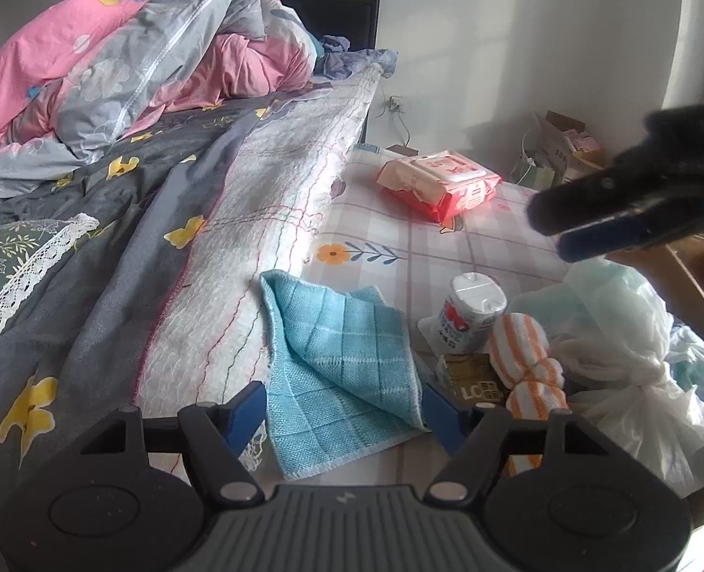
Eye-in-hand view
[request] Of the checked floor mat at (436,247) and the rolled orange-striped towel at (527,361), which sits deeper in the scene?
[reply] the checked floor mat
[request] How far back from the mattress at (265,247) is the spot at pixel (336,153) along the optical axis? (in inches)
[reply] 9.0 in
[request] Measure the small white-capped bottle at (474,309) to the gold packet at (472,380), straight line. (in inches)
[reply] 2.1 in
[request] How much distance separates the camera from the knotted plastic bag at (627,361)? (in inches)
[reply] 7.6 in
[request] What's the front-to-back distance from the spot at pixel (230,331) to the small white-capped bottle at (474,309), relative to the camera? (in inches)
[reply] 2.0 in
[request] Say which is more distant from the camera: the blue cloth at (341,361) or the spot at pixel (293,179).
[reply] the spot at pixel (293,179)
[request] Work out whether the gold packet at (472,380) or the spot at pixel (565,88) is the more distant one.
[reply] the spot at pixel (565,88)
